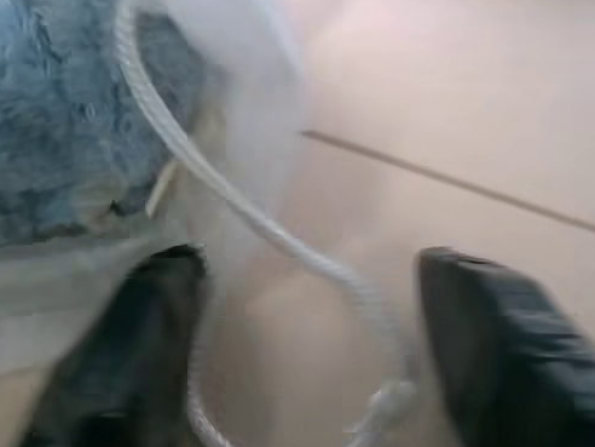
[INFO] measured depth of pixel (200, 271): 9.0 centimeters.
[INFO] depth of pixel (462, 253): 10.3 centimeters.
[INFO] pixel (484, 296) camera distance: 8.1 centimeters.
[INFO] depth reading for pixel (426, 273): 10.0 centimeters.
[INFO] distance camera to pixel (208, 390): 10.1 centimeters.
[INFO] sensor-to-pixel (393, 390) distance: 8.7 centimeters.
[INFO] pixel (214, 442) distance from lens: 8.6 centimeters.
